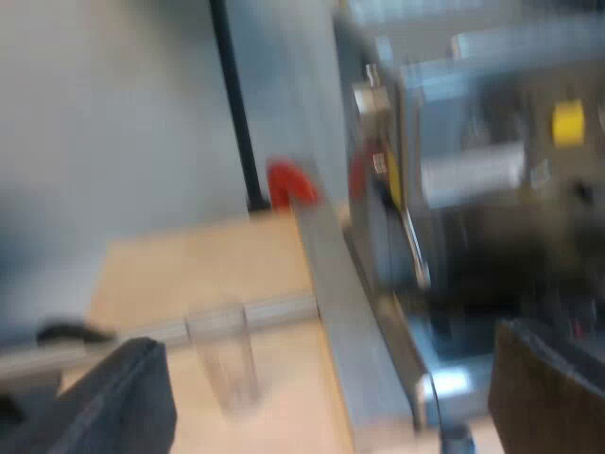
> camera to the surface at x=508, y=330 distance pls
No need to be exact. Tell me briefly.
Around 4 inches.
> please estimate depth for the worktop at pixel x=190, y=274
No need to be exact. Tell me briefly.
The depth is 30 inches.
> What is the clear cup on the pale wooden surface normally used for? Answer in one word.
Drinking
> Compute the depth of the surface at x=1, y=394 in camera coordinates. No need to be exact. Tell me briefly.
24 inches or so.
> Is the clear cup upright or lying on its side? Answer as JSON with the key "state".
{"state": "upright"}
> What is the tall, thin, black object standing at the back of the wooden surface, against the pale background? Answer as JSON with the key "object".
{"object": "pole"}
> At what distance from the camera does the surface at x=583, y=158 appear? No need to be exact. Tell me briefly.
The camera is 16 inches from the surface at x=583, y=158.
